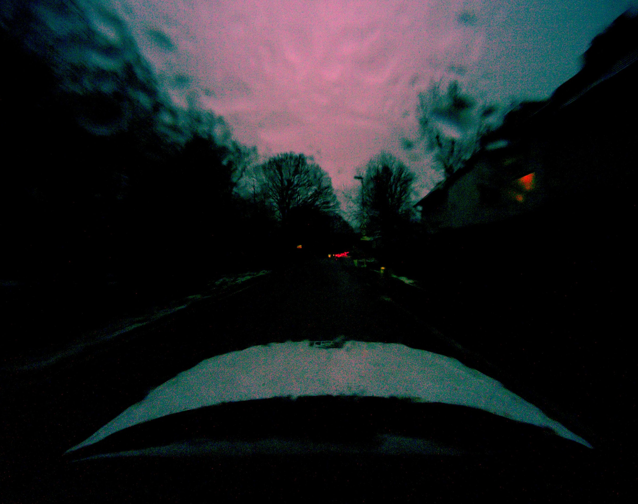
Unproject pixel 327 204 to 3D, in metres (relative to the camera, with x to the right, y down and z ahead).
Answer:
(0.67, -6.90, 36.39)

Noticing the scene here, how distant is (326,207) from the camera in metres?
36.5

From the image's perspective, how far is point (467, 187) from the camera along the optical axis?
13384mm

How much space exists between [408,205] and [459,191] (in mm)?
10298

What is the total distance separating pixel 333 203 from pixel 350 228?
70.7 feet

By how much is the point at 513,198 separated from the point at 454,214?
9.88 feet

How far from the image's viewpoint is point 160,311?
21.4ft

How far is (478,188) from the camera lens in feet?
43.9

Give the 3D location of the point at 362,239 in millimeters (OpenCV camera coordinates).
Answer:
(3271, -925, 20052)

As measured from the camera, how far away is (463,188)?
527 inches

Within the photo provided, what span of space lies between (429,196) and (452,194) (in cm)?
161

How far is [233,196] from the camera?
632 inches

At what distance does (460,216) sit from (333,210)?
30164 millimetres

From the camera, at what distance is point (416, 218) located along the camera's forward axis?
80.1 feet

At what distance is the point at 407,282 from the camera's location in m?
10.5

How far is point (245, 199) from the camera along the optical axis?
21.4 m

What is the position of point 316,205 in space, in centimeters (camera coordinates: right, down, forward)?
(-101, -691, 3713)
